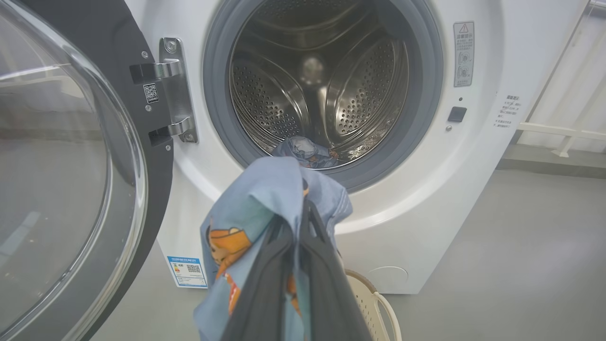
Question: What margin of depth does point (512,172) have over point (196,150)?
Answer: 0.751 m

Question: What margin of depth does point (175,326) have over point (438,70)?
Answer: 0.166 m

Question: What margin of depth does point (447,287) have over point (214,162)?
Answer: 0.208 m

Question: How far is point (155,196) from where the picture was taken?
Answer: 0.278 m

Question: Measure how far point (512,172) and point (214,162) are from each other.
Answer: 1.374 m

Question: Tell me the distance between point (438,70) and point (196,150).
Answer: 0.351 m

Question: How far do you reckon point (175,326) is from point (447,287)?
Answer: 0.627 m

